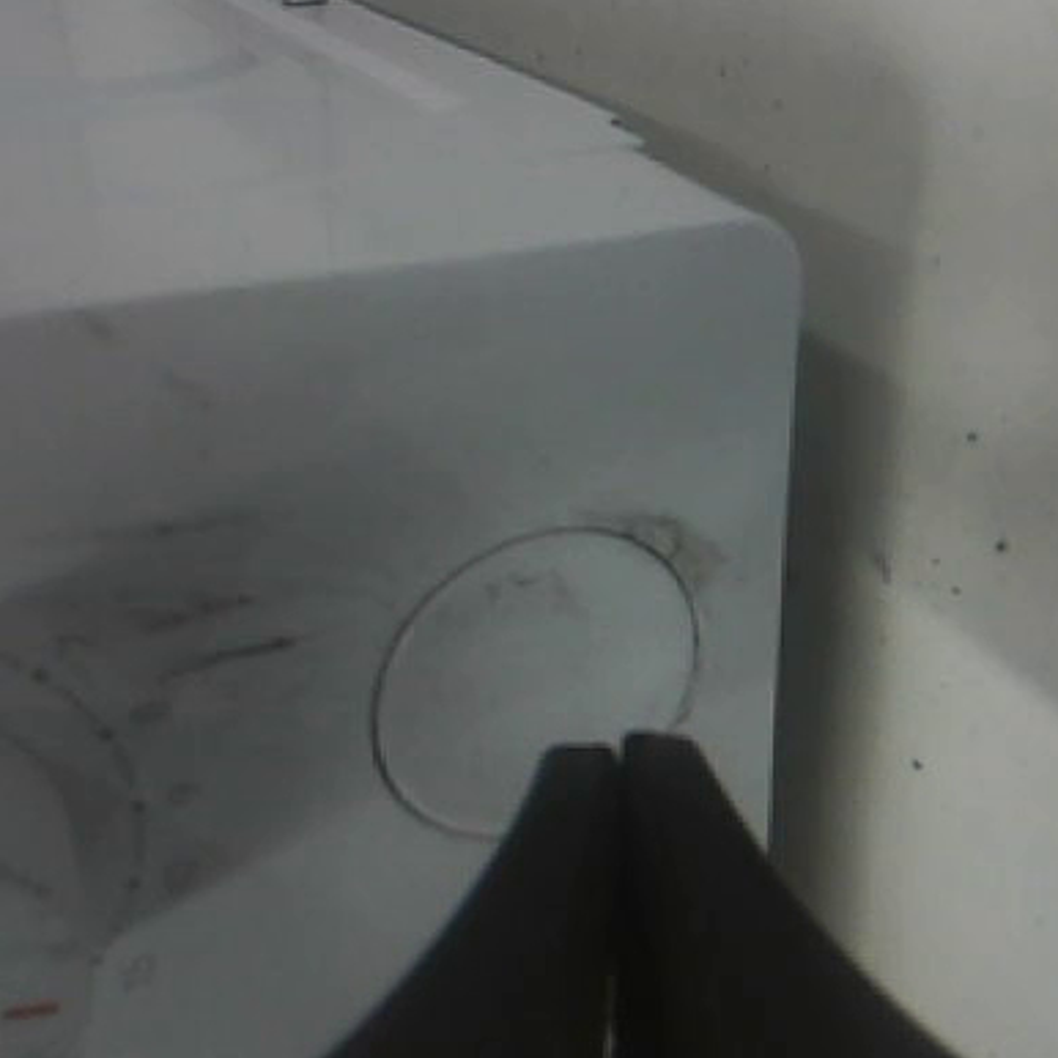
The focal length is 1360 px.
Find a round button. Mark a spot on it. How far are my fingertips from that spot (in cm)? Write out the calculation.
Where the fingertips would meet: pixel (612, 838), depth ≈ 12.0 cm
Round button: pixel (560, 640), depth ≈ 14.0 cm
Ahead = object depth − fingertip depth = 14.0 − 12.0 = 2.0 cm
Right of the fingertips ≈ -0.5 cm
Down from the fingertips ≈ -1.5 cm
Straight-line distance = √(ahead² + right² + down²) = √(2.0² + (-0.5)² + (-1.5)²) = 2.5 cm
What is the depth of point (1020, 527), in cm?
13.7
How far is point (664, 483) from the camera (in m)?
0.139
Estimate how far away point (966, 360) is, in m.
0.140
